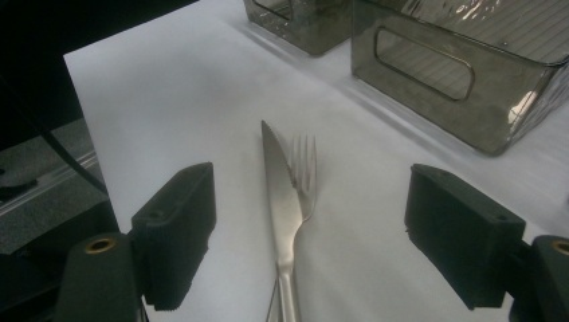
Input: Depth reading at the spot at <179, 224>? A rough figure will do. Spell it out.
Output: Seven centimetres
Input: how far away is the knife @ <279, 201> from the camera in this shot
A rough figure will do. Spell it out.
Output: Nineteen centimetres
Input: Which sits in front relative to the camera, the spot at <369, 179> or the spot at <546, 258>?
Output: The spot at <546, 258>
